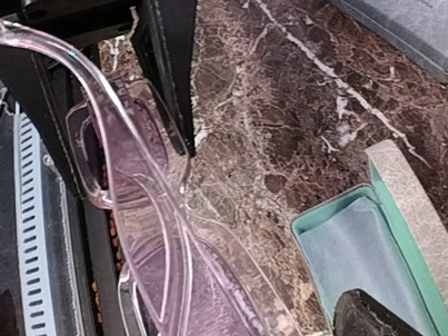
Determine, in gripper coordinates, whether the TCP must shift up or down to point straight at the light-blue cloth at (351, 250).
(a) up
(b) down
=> b
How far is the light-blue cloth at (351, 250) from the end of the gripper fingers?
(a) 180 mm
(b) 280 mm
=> a
